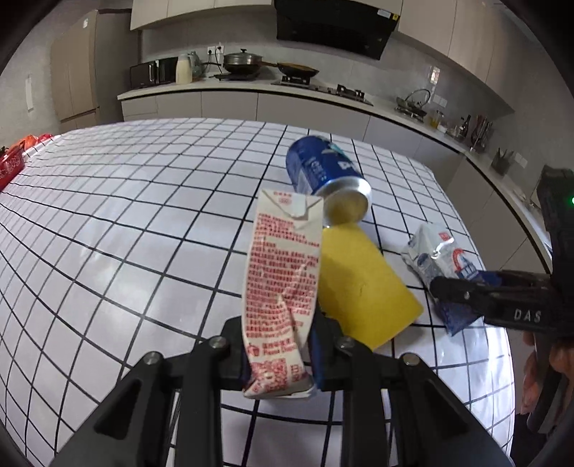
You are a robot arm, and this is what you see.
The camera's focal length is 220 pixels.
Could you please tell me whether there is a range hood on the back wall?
Yes, there is.

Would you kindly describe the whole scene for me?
A white table with a dark grid of lines fills much of the view, with a few packets, a can and a yellow item grouped on it near a black gripper. Another black gripper, held by a hand, reaches in from the right. Behind the table, kitchen counters run along the walls, with pans, a stove and a dark range hood.

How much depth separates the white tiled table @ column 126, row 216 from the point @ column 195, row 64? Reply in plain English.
By about 1.057 m.

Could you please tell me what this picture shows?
It shows a gripper over a white tiled table in a kitchen, with a red and white packet, a blue can, a yellow object and another crumpled packet in front of it.

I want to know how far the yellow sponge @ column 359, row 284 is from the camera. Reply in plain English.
Roughly 0.143 m.

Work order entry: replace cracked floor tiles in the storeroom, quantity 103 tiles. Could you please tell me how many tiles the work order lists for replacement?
The work order lists 103 tiles for replacement.

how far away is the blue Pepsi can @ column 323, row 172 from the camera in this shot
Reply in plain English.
Looks like 0.172 m.

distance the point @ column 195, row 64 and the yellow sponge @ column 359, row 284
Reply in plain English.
Roughly 2.021 m in a straight line.

